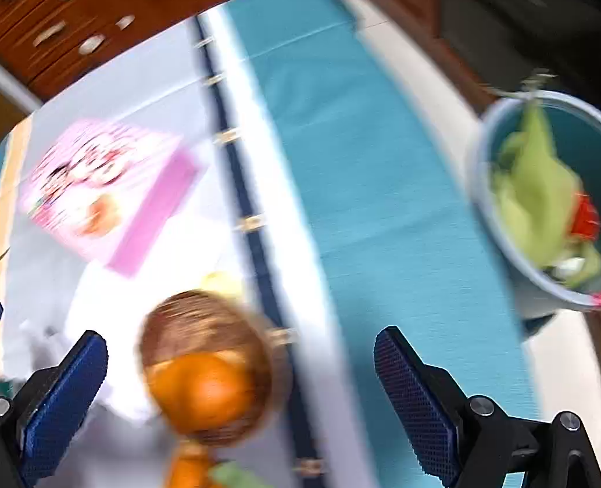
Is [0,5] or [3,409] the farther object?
[0,5]

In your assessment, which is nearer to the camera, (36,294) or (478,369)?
(478,369)

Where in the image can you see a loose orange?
(193,484)

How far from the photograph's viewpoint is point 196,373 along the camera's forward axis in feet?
0.648

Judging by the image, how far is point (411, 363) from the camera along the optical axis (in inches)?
3.68

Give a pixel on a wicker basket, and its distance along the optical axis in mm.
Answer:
(199, 322), 232 mm

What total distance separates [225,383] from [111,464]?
0.143m

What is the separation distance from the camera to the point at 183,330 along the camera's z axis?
9.15 inches

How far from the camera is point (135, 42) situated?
100.8 cm

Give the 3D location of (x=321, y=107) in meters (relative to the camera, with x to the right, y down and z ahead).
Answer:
(0.021, -0.119, 0.298)

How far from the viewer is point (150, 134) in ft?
0.889

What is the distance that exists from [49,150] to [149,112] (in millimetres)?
122

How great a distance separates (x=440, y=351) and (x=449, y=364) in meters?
0.011

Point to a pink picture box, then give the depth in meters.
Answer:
[111,193], 0.254 meters

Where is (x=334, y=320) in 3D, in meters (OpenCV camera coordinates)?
(0.023, 0.050, 0.230)

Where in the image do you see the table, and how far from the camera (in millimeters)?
(361,153), 272 millimeters

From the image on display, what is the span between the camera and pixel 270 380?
191mm

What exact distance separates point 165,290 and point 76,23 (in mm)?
1143

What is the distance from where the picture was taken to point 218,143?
308 millimetres

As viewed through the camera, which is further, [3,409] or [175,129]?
[175,129]

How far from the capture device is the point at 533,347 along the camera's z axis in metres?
0.607
